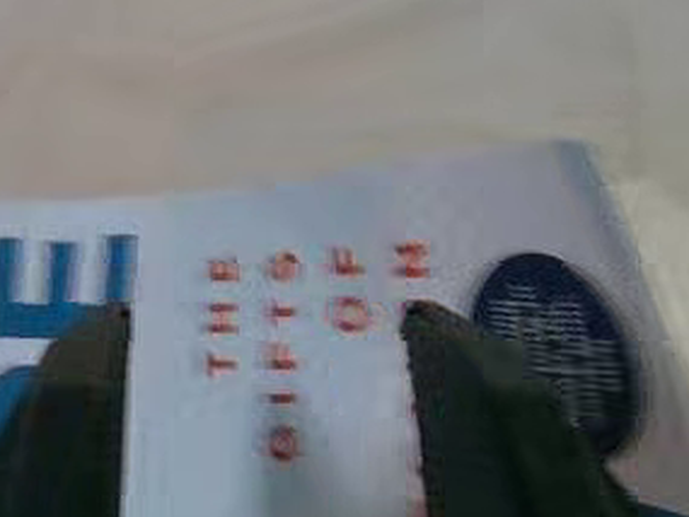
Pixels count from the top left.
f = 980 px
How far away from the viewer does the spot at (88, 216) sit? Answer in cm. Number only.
20.7
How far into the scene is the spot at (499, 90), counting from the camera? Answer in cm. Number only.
20.7
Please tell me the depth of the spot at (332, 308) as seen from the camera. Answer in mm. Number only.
172
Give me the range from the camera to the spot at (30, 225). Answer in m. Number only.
0.212
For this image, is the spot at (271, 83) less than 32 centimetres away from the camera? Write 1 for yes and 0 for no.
1
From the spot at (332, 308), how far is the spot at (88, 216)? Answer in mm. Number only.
66
